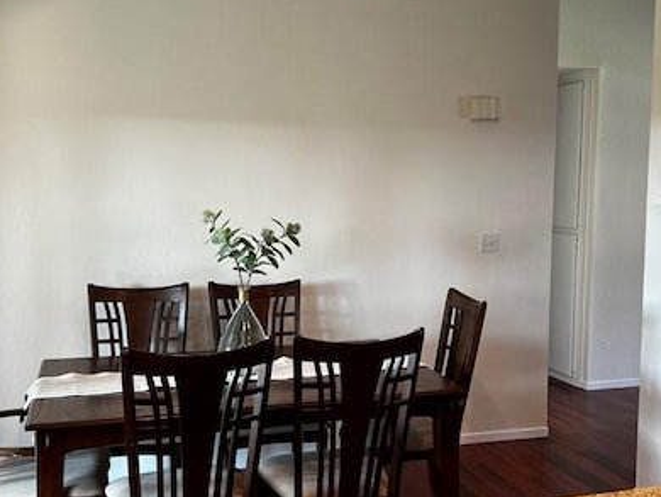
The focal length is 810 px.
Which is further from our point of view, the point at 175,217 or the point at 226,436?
the point at 175,217

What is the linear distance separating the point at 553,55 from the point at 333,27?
4.24 ft

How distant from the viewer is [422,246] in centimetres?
443

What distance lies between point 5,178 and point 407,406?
2.29 metres

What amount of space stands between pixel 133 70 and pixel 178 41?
26cm

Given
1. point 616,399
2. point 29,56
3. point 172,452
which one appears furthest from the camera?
point 616,399

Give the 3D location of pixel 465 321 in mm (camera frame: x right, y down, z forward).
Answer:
(564, 305, 3348)

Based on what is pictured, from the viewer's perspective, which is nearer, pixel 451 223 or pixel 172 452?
pixel 172 452

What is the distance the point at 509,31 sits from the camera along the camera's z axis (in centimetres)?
446

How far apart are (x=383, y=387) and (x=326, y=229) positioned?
1.69 m

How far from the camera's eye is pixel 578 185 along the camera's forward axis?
18.6 feet

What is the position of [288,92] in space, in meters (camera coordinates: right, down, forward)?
(-0.21, -0.80, 4.19)

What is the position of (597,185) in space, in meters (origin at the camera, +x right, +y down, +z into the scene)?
(1.87, -0.44, 5.55)

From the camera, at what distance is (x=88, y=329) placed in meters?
4.03

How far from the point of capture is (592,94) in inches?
217

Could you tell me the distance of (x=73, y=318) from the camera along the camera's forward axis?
4024mm

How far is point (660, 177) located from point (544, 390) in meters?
1.66

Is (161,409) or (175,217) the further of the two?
(175,217)

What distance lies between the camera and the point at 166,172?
13.4 ft

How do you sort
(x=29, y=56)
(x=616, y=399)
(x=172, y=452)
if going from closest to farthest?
(x=172, y=452)
(x=29, y=56)
(x=616, y=399)

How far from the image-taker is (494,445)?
4544 millimetres

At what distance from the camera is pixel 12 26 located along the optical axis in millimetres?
3880

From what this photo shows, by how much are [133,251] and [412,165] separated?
152 centimetres
